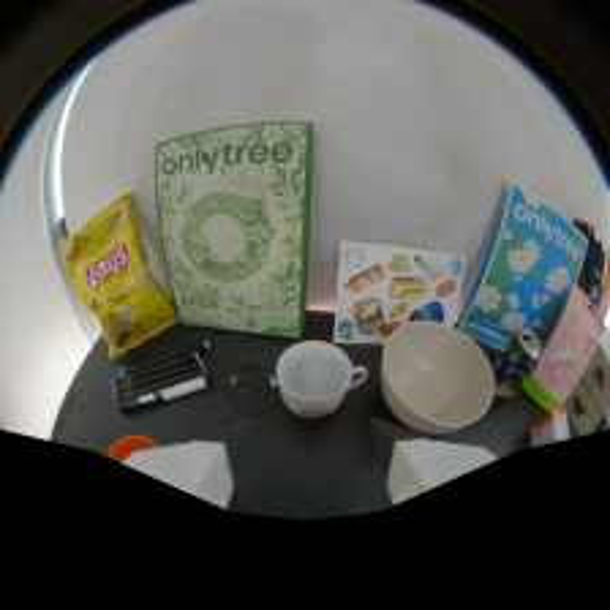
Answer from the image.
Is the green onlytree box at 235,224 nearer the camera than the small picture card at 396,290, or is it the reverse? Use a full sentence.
Comparing the green onlytree box at 235,224 with the small picture card at 396,290, the nearer to the camera is the green onlytree box.
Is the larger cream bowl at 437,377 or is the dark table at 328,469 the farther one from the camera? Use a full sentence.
Of the larger cream bowl at 437,377 and the dark table at 328,469, the one sitting further away is the larger cream bowl.
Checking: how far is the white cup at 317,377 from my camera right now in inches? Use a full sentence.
The depth of the white cup at 317,377 is 11 inches.
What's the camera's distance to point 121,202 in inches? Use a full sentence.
Measured from the camera, point 121,202 is 10 inches away.
